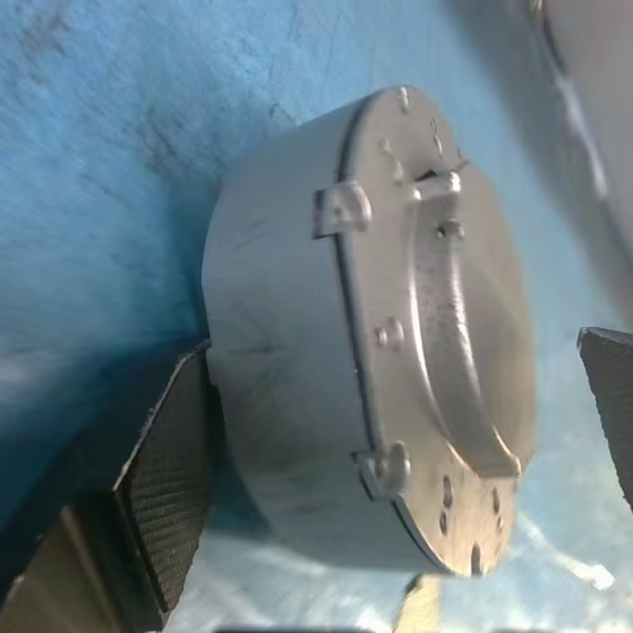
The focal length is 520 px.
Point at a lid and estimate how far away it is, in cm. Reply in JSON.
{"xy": [439, 330], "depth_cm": 8.4}
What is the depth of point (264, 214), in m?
0.080
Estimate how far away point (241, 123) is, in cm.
11.3
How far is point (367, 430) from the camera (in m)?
0.071
